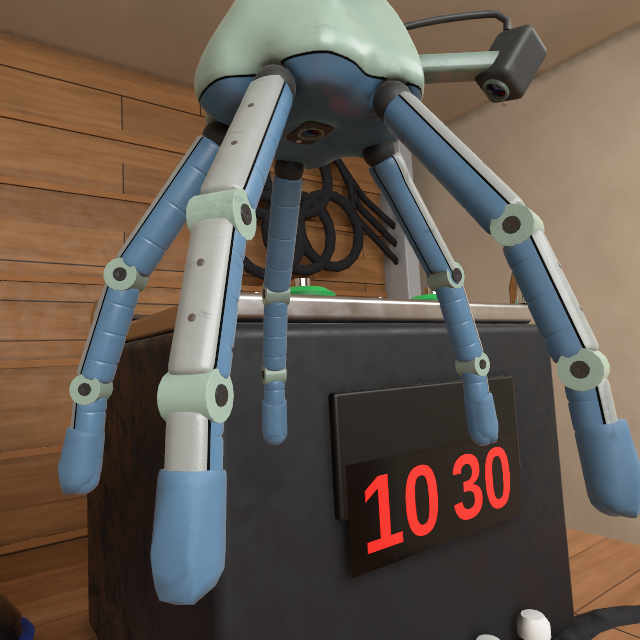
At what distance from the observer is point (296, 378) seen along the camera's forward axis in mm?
538

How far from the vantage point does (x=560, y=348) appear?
0.484 ft

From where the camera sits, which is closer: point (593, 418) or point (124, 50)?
point (593, 418)

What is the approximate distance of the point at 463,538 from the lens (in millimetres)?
667

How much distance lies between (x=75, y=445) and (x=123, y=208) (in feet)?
6.423

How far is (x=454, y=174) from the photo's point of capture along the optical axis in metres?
0.168

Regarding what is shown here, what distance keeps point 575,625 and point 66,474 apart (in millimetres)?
888

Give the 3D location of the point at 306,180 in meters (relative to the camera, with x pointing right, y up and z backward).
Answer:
(-0.068, 0.701, -2.509)

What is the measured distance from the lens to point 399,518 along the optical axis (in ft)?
1.925

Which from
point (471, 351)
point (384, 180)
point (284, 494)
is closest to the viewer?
point (384, 180)

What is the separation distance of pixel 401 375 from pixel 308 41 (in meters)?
0.502

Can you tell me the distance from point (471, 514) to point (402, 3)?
1735mm

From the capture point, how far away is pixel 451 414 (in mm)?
659

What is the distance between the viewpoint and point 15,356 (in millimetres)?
1707

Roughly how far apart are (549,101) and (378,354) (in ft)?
6.914

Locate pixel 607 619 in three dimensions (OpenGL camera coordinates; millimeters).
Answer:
(468, -487, -813)

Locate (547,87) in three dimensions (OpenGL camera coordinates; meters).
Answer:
(1.008, 1.030, -2.213)

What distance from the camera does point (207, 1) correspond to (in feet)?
5.509

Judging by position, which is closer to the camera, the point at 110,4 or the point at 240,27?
the point at 240,27

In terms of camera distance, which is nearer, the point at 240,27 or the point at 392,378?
the point at 240,27

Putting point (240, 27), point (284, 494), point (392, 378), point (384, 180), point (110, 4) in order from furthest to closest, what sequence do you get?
1. point (110, 4)
2. point (392, 378)
3. point (284, 494)
4. point (384, 180)
5. point (240, 27)

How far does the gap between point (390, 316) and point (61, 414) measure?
1541mm

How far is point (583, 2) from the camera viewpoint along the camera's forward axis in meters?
1.780
